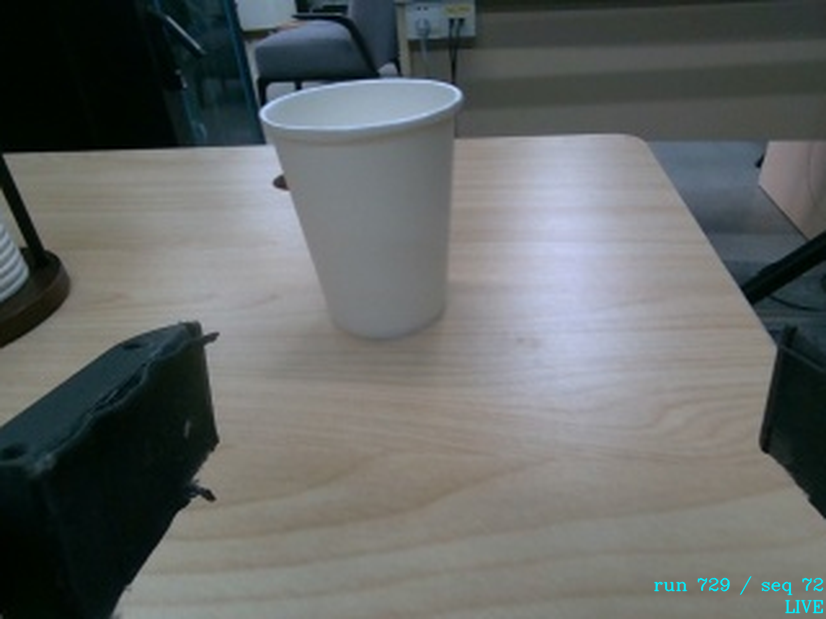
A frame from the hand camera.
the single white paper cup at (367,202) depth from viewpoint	19.7 cm.
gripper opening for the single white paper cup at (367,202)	6.0 cm.
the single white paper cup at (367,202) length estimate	10.9 cm.
